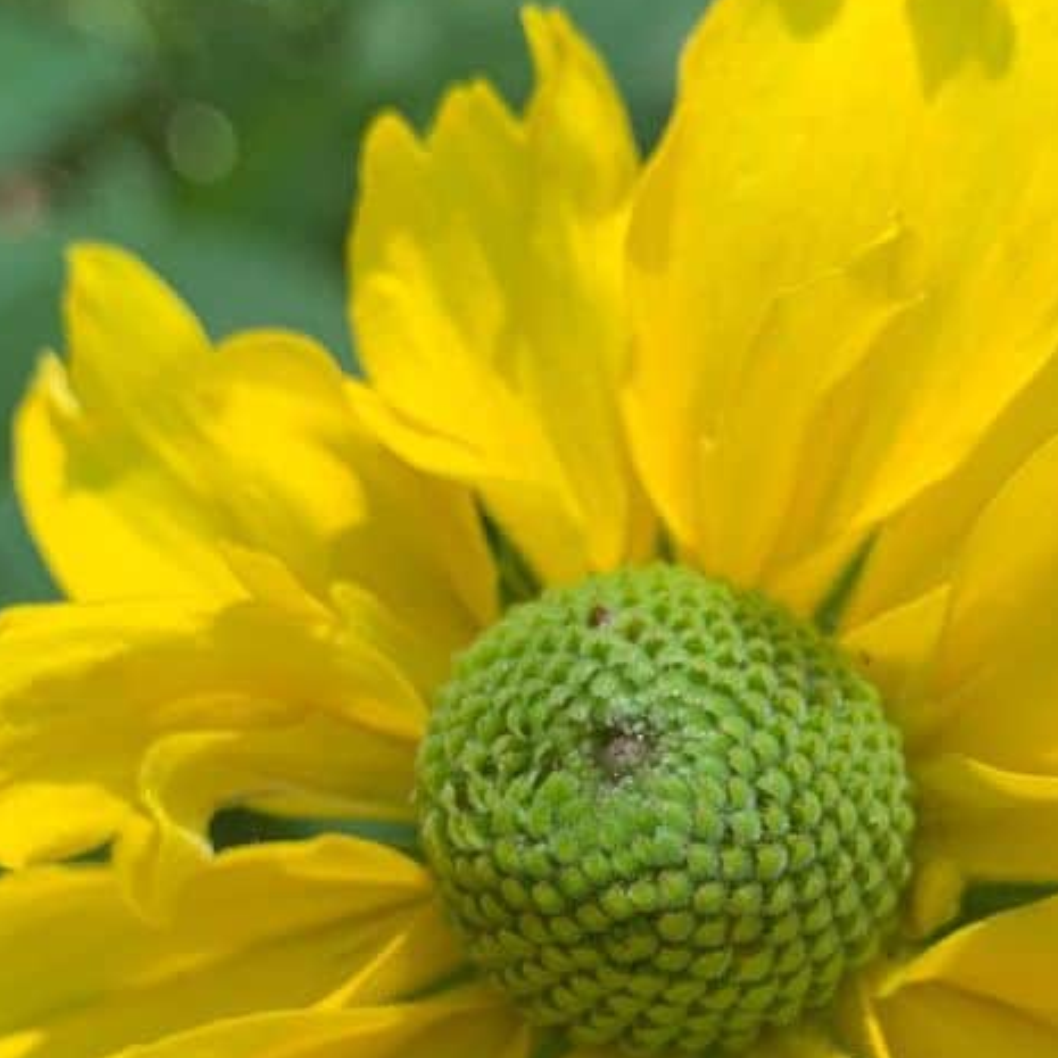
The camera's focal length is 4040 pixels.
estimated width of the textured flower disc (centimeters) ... 1.9
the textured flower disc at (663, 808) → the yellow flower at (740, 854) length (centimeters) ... 0.4
